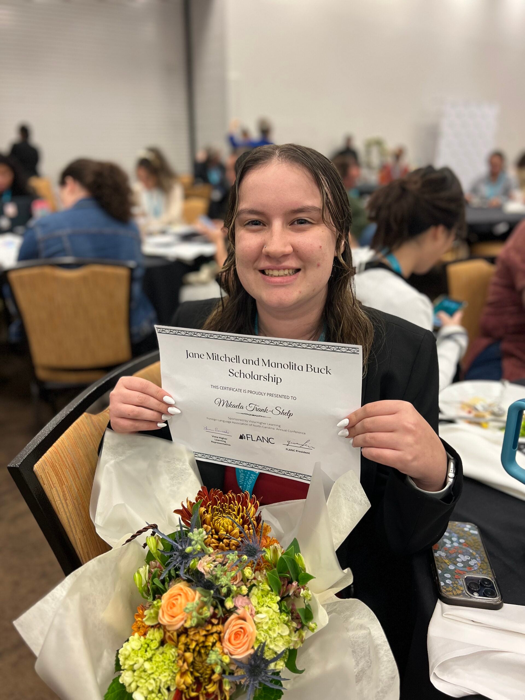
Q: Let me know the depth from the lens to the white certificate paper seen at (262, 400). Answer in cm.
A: Looks like 89.8 centimeters.
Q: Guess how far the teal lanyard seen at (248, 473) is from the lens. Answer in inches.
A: It's about 40.5 inches away.
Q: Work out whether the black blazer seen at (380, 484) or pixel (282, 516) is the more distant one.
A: The farther one is the black blazer seen at (380, 484).
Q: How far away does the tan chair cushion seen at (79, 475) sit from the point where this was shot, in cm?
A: The camera is 101.7 centimeters from the tan chair cushion seen at (79, 475).
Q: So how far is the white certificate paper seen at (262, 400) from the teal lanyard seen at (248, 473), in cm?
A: I get 17.7 centimeters.
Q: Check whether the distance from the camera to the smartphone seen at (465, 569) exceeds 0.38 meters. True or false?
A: true
